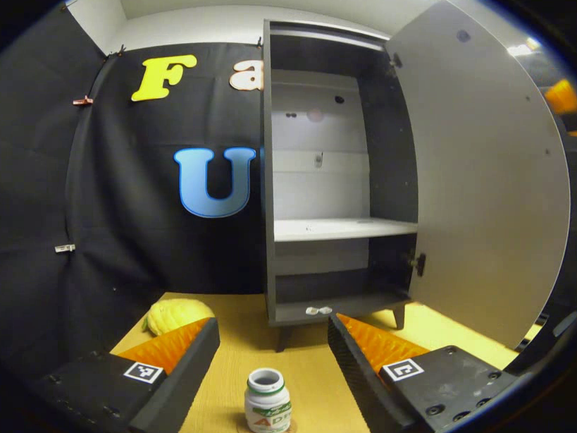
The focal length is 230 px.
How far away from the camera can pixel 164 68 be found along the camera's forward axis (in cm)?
70.5

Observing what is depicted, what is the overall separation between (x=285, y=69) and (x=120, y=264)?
1.083m

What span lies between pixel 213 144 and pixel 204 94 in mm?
281

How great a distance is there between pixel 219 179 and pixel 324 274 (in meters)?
0.536

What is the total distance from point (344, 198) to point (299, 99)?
0.415 meters

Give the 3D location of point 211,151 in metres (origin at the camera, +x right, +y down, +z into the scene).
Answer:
(-0.290, -0.280, 0.791)

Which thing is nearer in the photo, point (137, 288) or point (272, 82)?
point (272, 82)

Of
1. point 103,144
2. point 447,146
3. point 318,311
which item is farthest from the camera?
point 103,144

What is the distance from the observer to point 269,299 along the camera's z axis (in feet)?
1.383

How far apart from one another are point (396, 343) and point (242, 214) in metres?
0.772

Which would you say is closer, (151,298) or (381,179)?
(381,179)

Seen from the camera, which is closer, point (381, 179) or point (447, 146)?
point (447, 146)

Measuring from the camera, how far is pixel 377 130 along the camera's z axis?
25.38 inches

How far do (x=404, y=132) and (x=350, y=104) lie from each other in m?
0.306

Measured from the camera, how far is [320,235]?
1.370ft

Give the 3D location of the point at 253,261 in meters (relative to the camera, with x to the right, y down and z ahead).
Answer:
(-0.135, 0.201, 0.850)

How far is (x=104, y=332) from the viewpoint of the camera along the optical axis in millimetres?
635

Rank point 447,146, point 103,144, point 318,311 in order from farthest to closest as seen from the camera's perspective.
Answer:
point 103,144
point 318,311
point 447,146

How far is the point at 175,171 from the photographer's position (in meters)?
0.763

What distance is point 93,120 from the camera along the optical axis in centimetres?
62.1

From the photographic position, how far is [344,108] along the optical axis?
27.90 inches

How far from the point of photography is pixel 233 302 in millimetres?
740

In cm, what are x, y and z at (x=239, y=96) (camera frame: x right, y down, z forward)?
(-20.0, -58.4, 82.0)
